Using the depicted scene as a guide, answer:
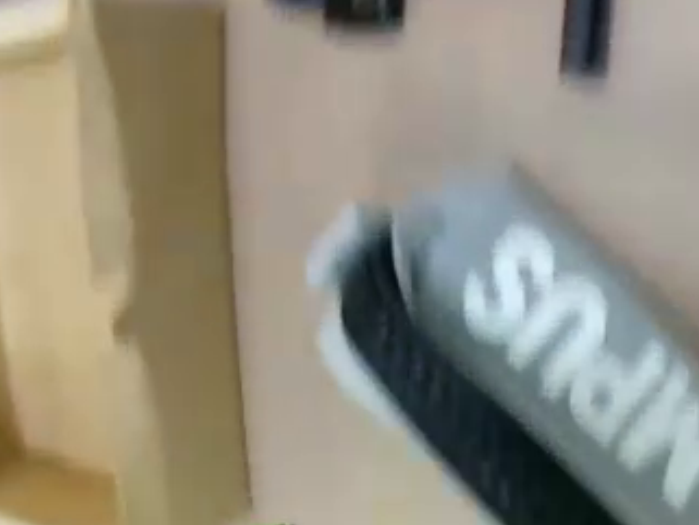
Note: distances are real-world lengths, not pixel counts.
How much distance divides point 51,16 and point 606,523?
259 millimetres

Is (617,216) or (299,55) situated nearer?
(617,216)

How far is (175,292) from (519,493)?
172 mm

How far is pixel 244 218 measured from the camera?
1.159 feet

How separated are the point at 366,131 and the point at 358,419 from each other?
124 millimetres

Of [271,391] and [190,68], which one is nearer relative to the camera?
[190,68]

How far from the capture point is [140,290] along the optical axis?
30.7 centimetres

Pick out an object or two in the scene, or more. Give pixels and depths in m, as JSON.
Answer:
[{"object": "grey pouch", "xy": [586, 432], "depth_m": 0.247}]

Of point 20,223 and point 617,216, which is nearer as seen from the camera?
point 617,216

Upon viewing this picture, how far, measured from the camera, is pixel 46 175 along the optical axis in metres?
0.414

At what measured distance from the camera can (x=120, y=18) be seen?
286mm

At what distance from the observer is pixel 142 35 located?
298 mm

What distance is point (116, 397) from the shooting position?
304 mm

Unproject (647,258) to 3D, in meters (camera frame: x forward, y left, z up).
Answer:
(0.271, -0.106, 0.003)

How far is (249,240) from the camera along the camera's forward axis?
355 mm

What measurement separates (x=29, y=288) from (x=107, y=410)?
6.57 inches

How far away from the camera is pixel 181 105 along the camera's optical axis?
32.1cm

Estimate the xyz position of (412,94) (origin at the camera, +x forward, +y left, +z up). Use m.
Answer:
(0.304, -0.023, 0.065)
